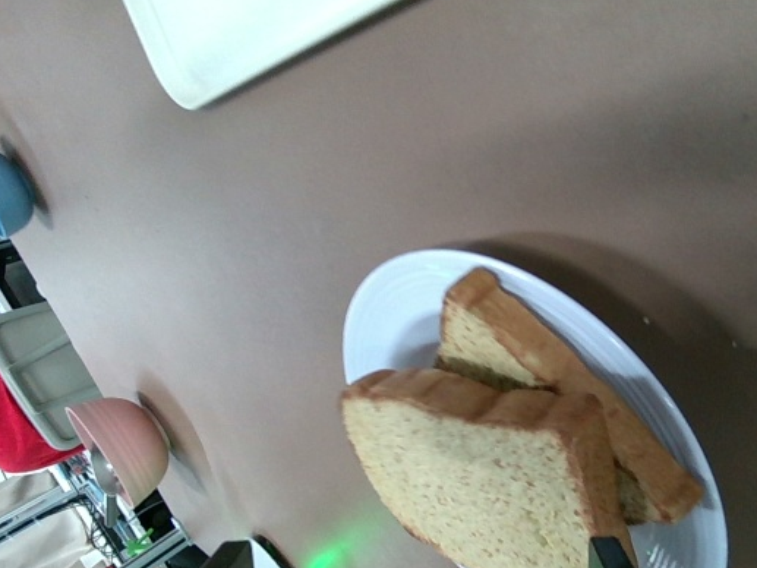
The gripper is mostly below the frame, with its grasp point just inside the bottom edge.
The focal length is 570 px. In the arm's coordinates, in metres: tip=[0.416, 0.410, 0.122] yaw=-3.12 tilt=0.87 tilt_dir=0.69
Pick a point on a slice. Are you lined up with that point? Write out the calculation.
Slice: at (497, 477)
Spot straight below the gripper: (528, 450)
Error right in the image ~ -0.014 m
Error up in the image ~ -0.024 m
Image right, in the arm's axes = (cos(yaw), sin(yaw)) = (cos(-3.12), sin(-3.12)) = (-1.000, -0.022)
Image up, in the arm's axes = (-sin(yaw), cos(yaw)) = (0.022, -1.000)
Move = error right * image right + error up * image up = -0.014 * (-1.000, -0.022) + (-0.024) * (0.022, -1.000) = (0.013, 0.024) m
New position = tip + move = (0.416, 0.410) + (0.013, 0.024) = (0.429, 0.434) m
Length of the move = sqrt(0.013**2 + 0.024**2) = 0.027 m
Lined up (within 0.02 m)? 0.027 >= 0.02, so no
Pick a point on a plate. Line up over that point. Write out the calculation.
Plate: at (393, 315)
Spot straight below the gripper: (528, 450)
Error right in the image ~ -0.111 m
Error up in the image ~ -0.010 m, after correcting for the viewing angle (in raw pixels, the point is above the landing spot)
Image right, in the arm's axes = (cos(yaw), sin(yaw)) = (cos(-3.12), sin(-3.12)) = (-1.000, -0.022)
Image up, in the arm's axes = (-sin(yaw), cos(yaw)) = (0.022, -1.000)
Move = error right * image right + error up * image up = -0.111 * (-1.000, -0.022) + (-0.010) * (0.022, -1.000) = (0.111, 0.012) m
New position = tip + move = (0.416, 0.410) + (0.111, 0.012) = (0.527, 0.422) m
Length of the move = sqrt(0.111**2 + 0.012**2) = 0.112 m
Lined up before the move (within 0.02 m)? 0.112 >= 0.02, so no
